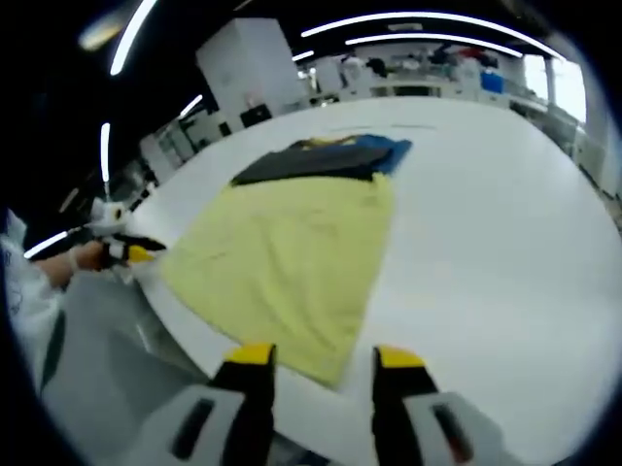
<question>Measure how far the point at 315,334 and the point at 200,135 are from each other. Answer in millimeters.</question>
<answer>6237</answer>
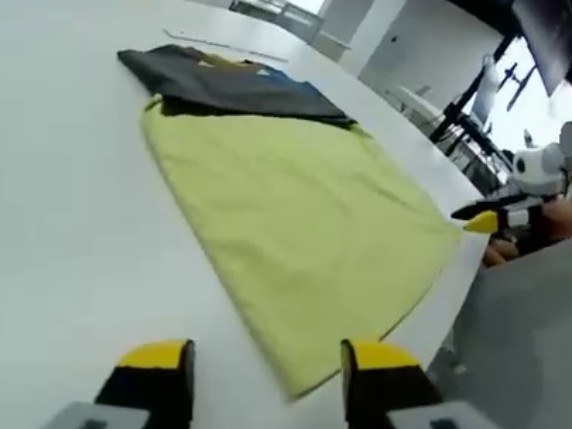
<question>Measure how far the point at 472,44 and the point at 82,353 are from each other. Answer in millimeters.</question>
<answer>5464</answer>
